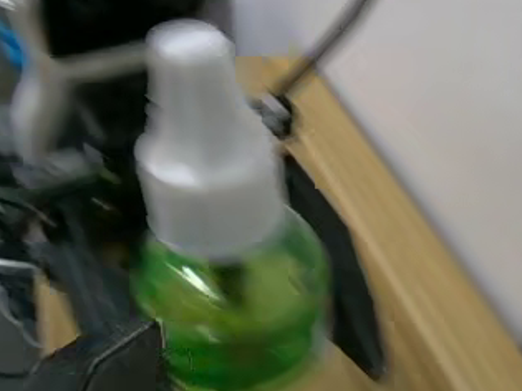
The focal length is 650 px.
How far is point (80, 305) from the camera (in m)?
0.155
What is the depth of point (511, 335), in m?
0.434
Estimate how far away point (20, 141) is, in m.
0.178
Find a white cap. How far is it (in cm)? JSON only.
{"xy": [209, 168], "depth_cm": 11.7}
